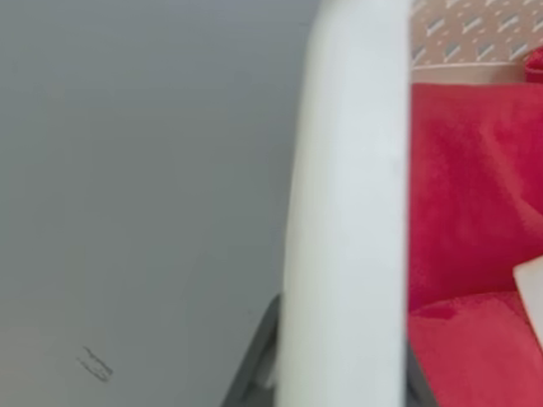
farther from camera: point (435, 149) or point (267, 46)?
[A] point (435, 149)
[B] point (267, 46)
[B]
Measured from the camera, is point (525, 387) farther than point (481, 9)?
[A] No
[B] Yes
[A]
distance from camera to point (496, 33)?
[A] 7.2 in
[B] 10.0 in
[A]
